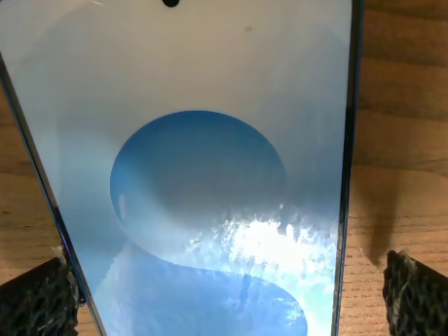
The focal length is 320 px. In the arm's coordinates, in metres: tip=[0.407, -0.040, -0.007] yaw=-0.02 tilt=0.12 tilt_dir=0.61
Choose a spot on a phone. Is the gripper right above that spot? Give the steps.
Phone: pixel (179, 86)
Where the gripper would land: (233, 269)
Error right in the image ~ -0.014 m
Error up in the image ~ 0.055 m
Image right, in the arm's axes = (cos(yaw), sin(yaw)) = (cos(-0.02), sin(-0.02)) = (1.000, -0.020)
Image up, in the arm's axes = (-sin(yaw), cos(yaw)) = (0.020, 1.000)
Move = error right * image right + error up * image up = -0.014 * (1.000, -0.020) + 0.055 * (0.020, 1.000) = (-0.013, 0.055) m
New position = tip + move = (0.407, -0.040) + (-0.013, 0.055) = (0.394, 0.015) m
Length of the move = sqrt((-0.013)**2 + 0.055**2) = 0.057 m
Lined up (within 0.02 m)? 0.057 >= 0.02, so no
